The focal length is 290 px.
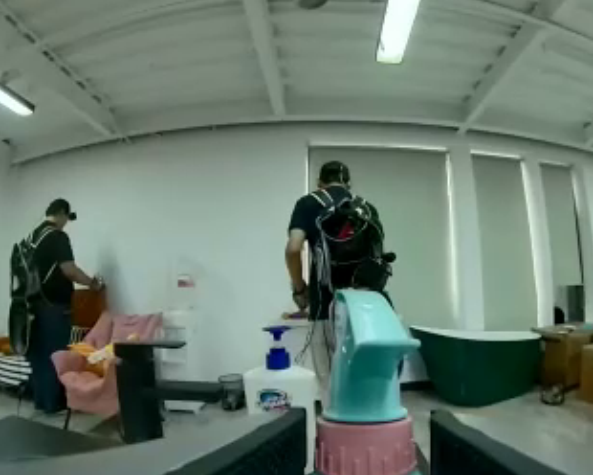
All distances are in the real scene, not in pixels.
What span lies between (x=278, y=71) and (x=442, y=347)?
8.847 feet

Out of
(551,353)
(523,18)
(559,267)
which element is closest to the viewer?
(523,18)

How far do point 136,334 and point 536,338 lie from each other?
343.8 cm

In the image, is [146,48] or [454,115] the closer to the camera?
[146,48]

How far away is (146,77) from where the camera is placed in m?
2.521

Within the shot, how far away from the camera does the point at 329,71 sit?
2.489 m

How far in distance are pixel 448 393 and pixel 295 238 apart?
193.5 centimetres

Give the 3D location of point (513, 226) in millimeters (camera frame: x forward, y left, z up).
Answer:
(2651, -2397, 175)

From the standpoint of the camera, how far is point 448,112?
270.2 cm

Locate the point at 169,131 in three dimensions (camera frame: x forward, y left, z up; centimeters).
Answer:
(315.8, 142.5, 117.0)

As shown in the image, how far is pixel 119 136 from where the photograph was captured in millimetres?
3073

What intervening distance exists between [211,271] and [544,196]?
3.820 m

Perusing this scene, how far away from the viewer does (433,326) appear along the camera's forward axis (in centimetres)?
257.5

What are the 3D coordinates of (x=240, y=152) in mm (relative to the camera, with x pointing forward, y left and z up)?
(3033, 596, 878)

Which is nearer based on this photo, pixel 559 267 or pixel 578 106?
pixel 578 106

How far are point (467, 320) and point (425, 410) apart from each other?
1068 mm

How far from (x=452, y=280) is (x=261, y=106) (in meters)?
2.672

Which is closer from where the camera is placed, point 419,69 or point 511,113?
point 419,69

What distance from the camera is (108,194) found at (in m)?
3.088

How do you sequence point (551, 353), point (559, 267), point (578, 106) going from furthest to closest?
point (559, 267) > point (578, 106) > point (551, 353)

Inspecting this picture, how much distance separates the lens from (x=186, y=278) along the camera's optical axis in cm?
258.1

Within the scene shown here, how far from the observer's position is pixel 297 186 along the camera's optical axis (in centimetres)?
291.1

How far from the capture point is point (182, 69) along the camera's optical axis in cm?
246.7
